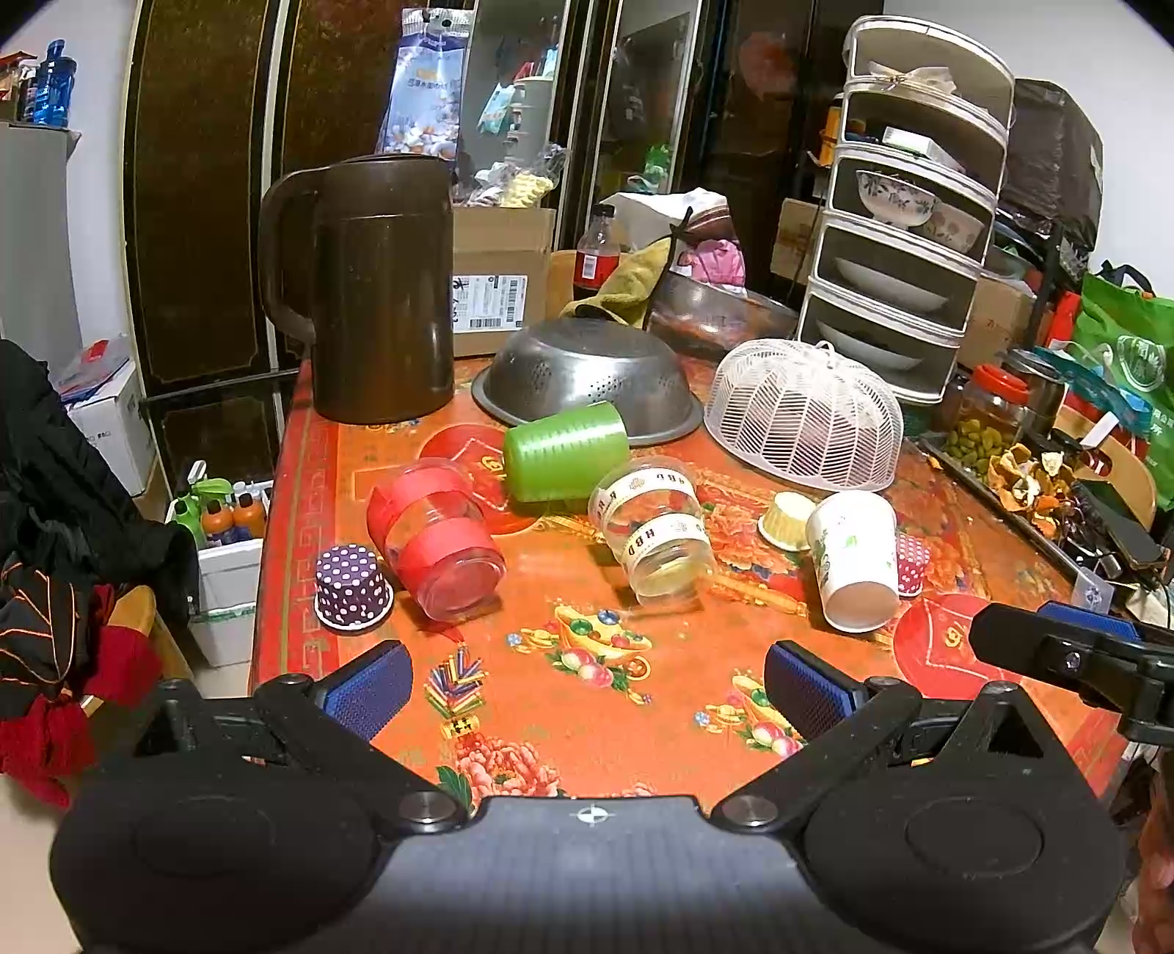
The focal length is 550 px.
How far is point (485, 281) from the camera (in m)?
0.61
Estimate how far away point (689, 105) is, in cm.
98.9
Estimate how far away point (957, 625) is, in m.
0.36
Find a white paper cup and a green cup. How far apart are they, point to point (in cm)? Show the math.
White paper cup: pixel (853, 525), depth ≈ 33.7 cm
Green cup: pixel (556, 459), depth ≈ 38.4 cm
Gap in the image plane ≈ 20.6 cm
Depth gap = 38.4 - 33.7 = 4.7 cm
Distance = √(gap in the image plane² + depth gap²) = √(20.6² + 4.7²) = 21.1 cm
